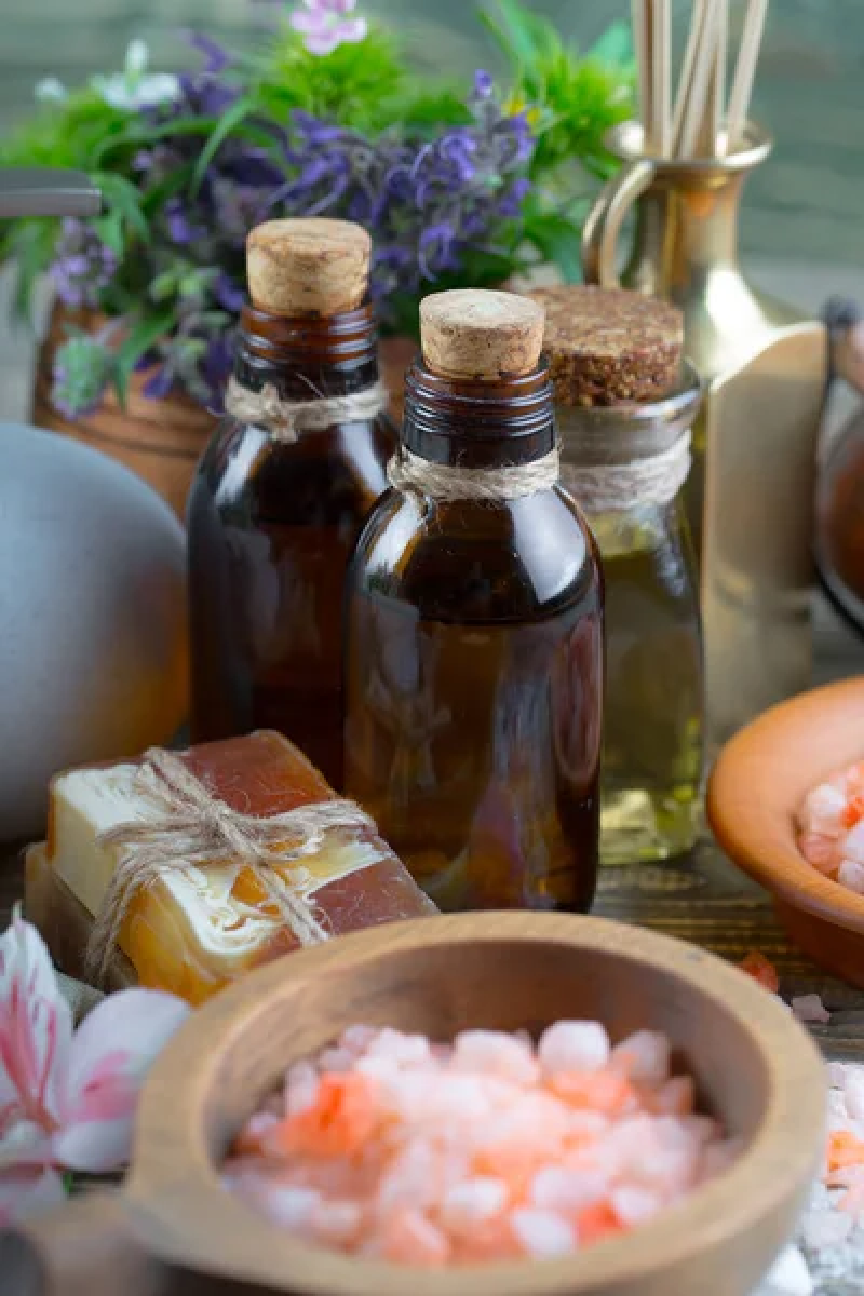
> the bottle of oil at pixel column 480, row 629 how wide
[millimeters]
about 55 millimeters
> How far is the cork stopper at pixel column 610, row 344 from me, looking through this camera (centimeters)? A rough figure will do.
about 66 centimeters
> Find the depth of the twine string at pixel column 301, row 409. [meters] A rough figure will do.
about 0.68 meters
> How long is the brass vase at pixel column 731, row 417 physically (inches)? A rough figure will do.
about 6 inches
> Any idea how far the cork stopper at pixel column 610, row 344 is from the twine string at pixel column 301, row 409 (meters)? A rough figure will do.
about 0.07 meters
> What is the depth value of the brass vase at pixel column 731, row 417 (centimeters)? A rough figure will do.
about 73 centimeters
